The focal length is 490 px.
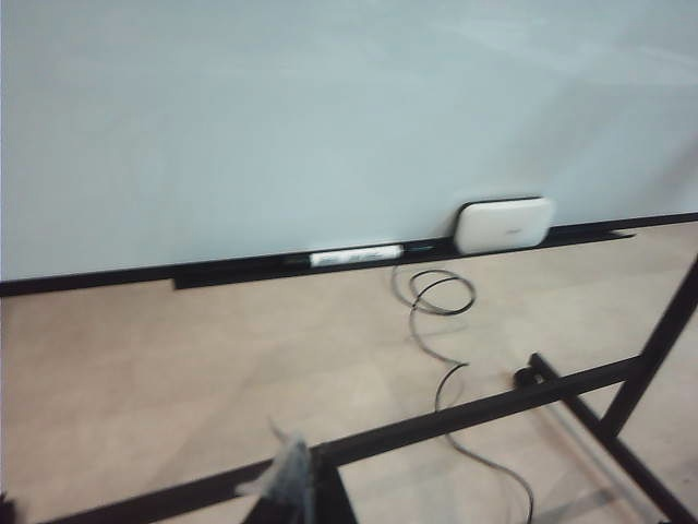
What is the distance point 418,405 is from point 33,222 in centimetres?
103.7

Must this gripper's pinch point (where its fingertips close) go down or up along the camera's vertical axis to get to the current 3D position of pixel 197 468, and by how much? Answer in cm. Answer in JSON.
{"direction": "down", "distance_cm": 39.9}

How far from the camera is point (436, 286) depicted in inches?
68.25

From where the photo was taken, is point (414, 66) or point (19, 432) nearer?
point (414, 66)

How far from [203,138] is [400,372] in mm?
1047

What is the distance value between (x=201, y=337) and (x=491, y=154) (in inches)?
42.05

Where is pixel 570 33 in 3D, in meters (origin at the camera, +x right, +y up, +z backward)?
(0.217, 0.235, -0.509)

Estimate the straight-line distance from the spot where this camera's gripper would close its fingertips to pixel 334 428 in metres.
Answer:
1.15

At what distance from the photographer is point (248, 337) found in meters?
1.41

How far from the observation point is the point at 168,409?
3.849 feet

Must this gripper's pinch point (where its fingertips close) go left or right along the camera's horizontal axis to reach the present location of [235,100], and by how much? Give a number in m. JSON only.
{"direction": "left", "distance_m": 0.095}

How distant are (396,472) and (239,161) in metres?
0.88

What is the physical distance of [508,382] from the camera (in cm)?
137.8

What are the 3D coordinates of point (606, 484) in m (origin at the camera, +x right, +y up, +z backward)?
(0.569, -0.506, -1.140)

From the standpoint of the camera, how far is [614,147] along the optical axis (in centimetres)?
63.0

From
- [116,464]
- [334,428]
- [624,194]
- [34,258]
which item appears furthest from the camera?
[334,428]

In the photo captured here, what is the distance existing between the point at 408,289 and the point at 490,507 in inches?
30.63

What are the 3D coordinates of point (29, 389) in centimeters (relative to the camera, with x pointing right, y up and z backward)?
(-77.6, -29.8, -117.4)

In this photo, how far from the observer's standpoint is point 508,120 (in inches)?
21.31

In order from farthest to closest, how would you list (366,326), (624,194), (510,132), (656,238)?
(656,238) > (366,326) > (624,194) > (510,132)

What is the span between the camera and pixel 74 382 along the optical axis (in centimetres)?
120.6

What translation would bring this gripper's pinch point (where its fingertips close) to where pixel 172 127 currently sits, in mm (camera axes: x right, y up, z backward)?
(-145, 151, -319)

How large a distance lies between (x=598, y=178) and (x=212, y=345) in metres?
1.07

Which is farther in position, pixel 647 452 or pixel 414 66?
pixel 647 452

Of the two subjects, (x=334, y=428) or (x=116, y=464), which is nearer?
(x=116, y=464)

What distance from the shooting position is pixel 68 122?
383mm

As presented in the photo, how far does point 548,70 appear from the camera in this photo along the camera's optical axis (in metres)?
0.52
